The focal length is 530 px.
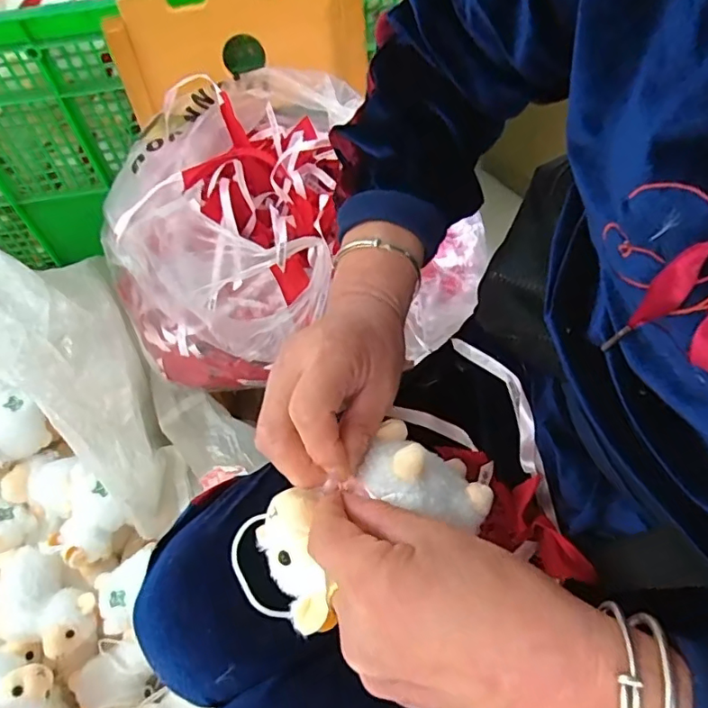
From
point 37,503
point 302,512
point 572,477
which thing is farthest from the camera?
point 37,503

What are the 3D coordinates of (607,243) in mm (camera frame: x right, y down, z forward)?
(130, -57, 274)

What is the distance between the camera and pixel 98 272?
0.694 meters

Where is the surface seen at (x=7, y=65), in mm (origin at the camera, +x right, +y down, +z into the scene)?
(-407, -339, 628)

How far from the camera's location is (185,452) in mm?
611

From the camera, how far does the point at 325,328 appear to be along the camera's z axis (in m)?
0.283

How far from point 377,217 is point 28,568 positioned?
0.516 metres

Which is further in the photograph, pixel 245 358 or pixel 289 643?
pixel 245 358

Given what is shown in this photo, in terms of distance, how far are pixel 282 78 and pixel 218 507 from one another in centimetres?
45.2

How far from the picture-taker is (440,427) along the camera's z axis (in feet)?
1.180

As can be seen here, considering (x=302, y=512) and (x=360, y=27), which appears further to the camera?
(x=360, y=27)

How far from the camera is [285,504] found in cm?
28.1

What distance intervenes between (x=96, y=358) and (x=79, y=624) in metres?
0.266

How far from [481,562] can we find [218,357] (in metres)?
0.452

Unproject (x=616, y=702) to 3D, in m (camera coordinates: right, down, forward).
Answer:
(0.091, 0.121, 0.186)

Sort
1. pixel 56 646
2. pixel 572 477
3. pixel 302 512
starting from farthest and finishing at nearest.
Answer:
pixel 56 646 → pixel 572 477 → pixel 302 512

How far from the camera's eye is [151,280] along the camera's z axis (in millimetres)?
625

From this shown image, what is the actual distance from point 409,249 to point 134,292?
0.442m

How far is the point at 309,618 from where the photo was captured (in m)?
0.268

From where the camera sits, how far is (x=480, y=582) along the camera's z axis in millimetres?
209

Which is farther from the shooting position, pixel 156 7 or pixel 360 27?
pixel 360 27

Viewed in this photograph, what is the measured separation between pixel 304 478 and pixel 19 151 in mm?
699

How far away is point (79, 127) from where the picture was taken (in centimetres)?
69.4
